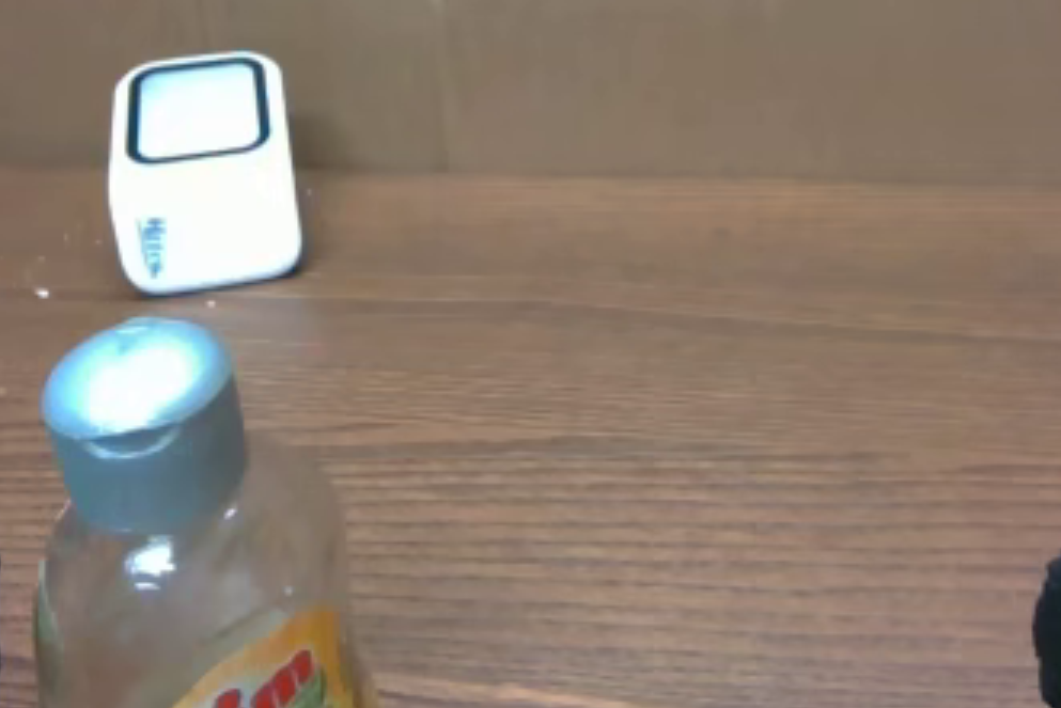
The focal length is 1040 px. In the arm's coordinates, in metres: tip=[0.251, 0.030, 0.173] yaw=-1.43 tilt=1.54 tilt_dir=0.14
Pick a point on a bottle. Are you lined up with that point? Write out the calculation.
Bottle: at (206, 690)
Where the gripper would land if lowered straight down: below the image
Error right in the image: about -0.063 m
Error up in the image: about 0.056 m
Image right, in the arm's axes = (cos(yaw), sin(yaw)) = (cos(-1.43), sin(-1.43)) = (0.140, -0.990)
Image up, in the arm's axes = (-sin(yaw), cos(yaw)) = (0.990, 0.140)
Move = error right * image right + error up * image up = -0.063 * (0.140, -0.990) + 0.056 * (0.990, 0.140) = (0.047, 0.070) m
Goal = tip + move = (0.251, 0.030) + (0.047, 0.070) = (0.298, 0.100) m
Distance to move = sqrt(0.047^2 + 0.070^2) = 0.084 m
Lined up (within 0.02 m)? 0.084 >= 0.02, so no
